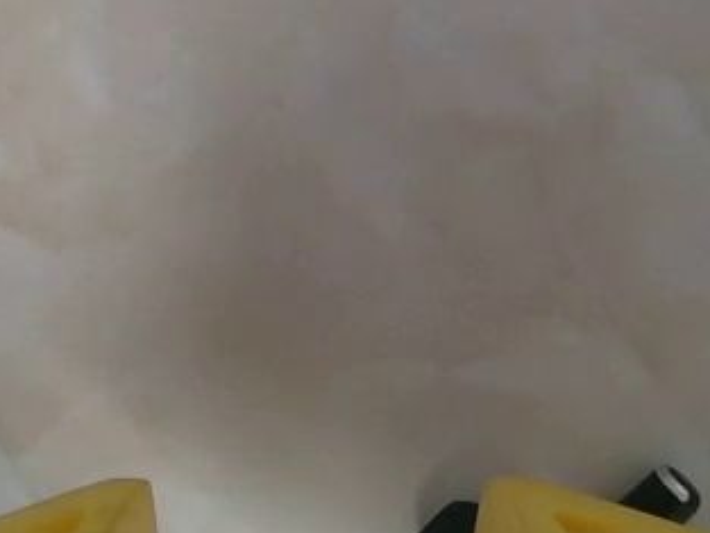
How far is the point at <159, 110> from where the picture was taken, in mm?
113 millimetres
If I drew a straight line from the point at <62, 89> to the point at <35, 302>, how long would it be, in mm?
29 millimetres
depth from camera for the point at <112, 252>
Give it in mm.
115 millimetres
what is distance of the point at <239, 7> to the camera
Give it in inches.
4.3 inches
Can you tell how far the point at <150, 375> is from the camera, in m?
0.116 metres
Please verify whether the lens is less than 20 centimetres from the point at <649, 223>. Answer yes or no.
yes
